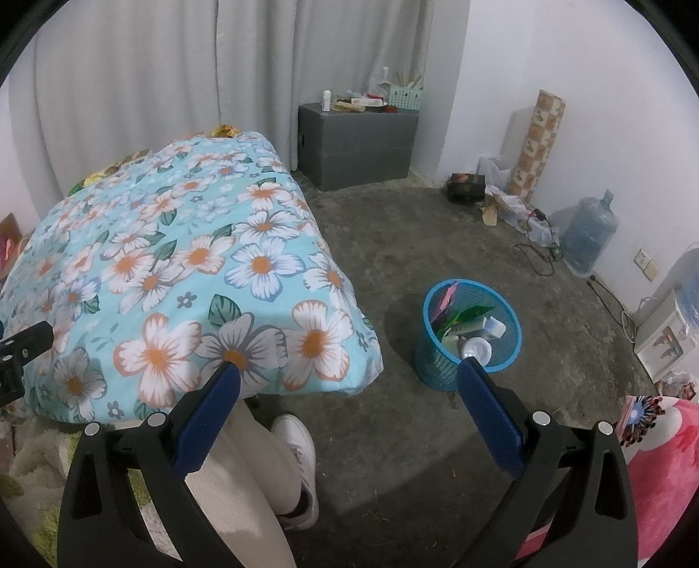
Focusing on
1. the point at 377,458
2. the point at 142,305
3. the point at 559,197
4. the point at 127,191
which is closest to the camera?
the point at 142,305

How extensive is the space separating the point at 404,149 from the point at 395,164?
0.350ft

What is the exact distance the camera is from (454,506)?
43.7 cm

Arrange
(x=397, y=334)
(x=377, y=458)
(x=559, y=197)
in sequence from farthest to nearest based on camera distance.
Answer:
(x=559, y=197) → (x=397, y=334) → (x=377, y=458)

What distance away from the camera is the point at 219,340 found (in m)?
0.165

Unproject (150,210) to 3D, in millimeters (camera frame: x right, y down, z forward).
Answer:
(-254, -101, 267)

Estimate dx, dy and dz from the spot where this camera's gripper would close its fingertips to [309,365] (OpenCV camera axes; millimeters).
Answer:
(-27, 16, 49)

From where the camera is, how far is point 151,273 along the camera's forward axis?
196 millimetres

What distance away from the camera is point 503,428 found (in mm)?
64

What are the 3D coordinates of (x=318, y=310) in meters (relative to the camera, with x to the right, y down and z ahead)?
(-0.021, 0.016, 0.192)

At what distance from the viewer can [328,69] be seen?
1.071 meters

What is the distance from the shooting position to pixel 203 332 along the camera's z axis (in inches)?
6.52

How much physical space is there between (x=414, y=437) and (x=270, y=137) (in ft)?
4.550

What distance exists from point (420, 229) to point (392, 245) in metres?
0.186

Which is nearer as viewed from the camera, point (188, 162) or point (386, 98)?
point (188, 162)

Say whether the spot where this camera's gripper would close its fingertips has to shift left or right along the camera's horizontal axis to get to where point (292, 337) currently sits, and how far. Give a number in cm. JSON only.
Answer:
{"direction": "left", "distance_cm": 3.9}

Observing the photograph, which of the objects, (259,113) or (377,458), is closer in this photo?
(377,458)

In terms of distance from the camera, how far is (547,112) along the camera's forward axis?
89.4 centimetres

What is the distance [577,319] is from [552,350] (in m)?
0.297

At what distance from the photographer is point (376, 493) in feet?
1.533

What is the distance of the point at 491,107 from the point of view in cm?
116.6

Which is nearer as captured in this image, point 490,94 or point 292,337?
point 292,337

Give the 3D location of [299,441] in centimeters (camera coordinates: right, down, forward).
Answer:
(-10.1, 32.1, 49.3)

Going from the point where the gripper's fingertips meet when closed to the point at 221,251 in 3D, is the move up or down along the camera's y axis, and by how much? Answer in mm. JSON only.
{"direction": "up", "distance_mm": 70}

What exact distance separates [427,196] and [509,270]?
60.2 cm

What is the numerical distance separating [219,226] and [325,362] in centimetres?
17.3

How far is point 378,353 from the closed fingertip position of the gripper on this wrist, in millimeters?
95
